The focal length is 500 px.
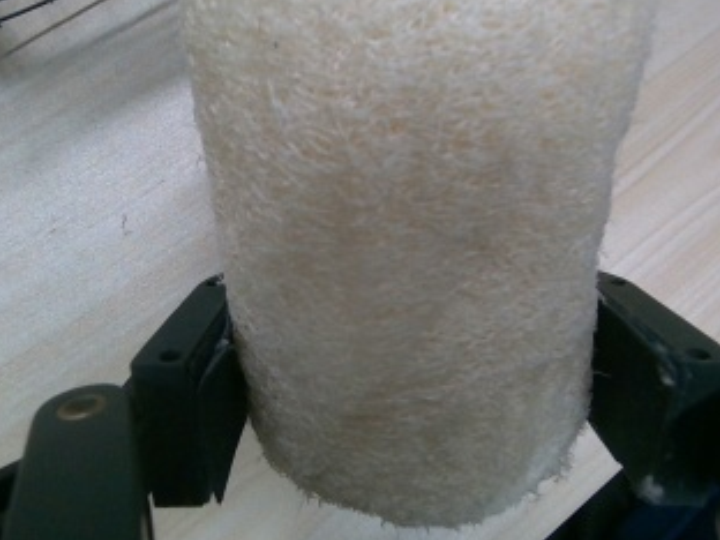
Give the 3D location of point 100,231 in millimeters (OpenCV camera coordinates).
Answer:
(-67, -10, 129)

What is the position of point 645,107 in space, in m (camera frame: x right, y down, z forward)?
(0.097, -0.055, 0.169)

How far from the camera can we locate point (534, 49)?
0.043 metres

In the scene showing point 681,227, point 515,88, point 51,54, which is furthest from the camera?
point 681,227

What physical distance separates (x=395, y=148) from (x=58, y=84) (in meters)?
0.116

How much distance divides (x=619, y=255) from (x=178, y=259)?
0.468ft

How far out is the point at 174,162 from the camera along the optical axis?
132 millimetres

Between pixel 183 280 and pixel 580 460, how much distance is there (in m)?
0.144

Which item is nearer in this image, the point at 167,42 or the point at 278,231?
the point at 278,231

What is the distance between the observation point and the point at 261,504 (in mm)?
145

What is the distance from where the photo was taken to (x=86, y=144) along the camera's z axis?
0.416 ft

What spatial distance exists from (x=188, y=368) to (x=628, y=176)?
16.0 cm

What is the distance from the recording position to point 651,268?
0.575 ft

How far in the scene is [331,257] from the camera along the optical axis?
0.051m

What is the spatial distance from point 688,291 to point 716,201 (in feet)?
0.113

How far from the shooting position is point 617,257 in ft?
0.561

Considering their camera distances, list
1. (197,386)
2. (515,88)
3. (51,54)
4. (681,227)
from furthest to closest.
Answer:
(681,227) > (51,54) > (197,386) > (515,88)

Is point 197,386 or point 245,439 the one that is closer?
point 197,386

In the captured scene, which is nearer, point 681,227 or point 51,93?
point 51,93

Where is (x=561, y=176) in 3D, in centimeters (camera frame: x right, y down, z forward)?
(2.0, -0.9, 4.9)

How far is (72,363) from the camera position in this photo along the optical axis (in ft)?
0.425

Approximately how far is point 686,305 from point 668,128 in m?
0.064

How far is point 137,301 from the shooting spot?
13.3 cm
